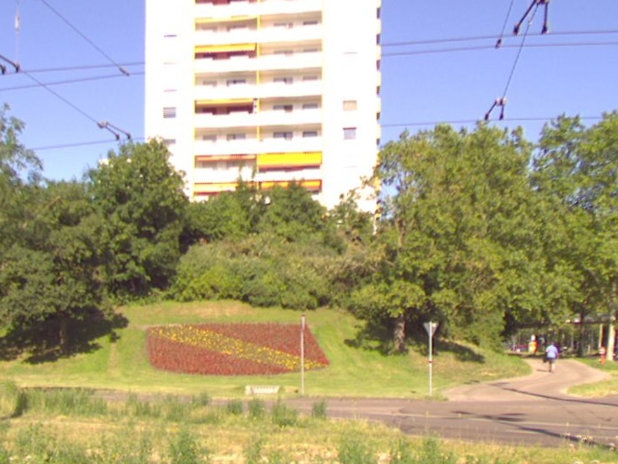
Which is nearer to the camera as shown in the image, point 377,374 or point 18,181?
point 18,181

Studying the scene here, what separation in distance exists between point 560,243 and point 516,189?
6.22m

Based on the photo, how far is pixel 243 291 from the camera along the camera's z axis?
175 feet

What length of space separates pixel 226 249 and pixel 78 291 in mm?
15673

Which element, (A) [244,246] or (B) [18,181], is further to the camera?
(A) [244,246]

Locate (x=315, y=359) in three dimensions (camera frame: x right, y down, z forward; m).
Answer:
(0.27, 6.22, 45.73)

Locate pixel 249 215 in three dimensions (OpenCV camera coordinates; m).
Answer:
(-4.17, -1.08, 63.77)

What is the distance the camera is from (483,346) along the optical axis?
60863 mm

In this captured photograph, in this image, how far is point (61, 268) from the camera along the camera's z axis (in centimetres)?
4471

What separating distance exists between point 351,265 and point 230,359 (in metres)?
12.2

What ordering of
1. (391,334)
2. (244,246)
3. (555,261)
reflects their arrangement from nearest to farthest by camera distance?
(391,334) → (244,246) → (555,261)

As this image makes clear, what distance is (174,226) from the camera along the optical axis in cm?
5317

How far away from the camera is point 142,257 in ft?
169

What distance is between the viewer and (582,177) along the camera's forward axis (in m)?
81.8

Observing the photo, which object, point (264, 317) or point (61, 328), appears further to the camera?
point (264, 317)

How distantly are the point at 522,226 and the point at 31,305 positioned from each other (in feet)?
139

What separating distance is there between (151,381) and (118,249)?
40.3ft

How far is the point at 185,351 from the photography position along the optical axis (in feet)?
152

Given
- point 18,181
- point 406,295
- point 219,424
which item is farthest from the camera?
point 406,295

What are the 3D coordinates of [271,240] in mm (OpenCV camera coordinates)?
(-2404, 544, 57765)

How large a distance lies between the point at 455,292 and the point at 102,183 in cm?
2042

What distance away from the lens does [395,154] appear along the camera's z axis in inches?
1878

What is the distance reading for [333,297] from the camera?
54351 mm
